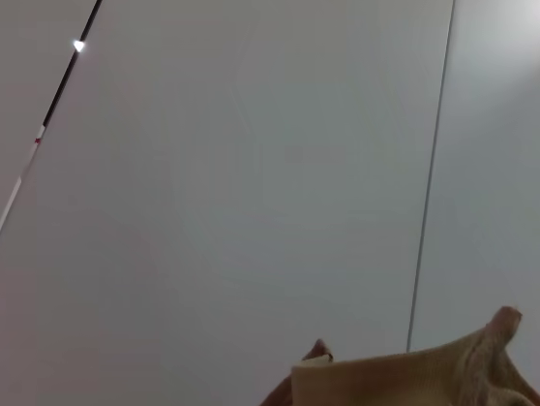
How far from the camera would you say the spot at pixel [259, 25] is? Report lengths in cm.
approx. 60.7 cm
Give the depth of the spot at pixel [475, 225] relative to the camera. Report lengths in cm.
approx. 70.9 cm
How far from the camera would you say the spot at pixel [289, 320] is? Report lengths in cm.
approx. 53.9 cm
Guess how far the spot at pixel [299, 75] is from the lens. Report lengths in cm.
approx. 61.8 cm
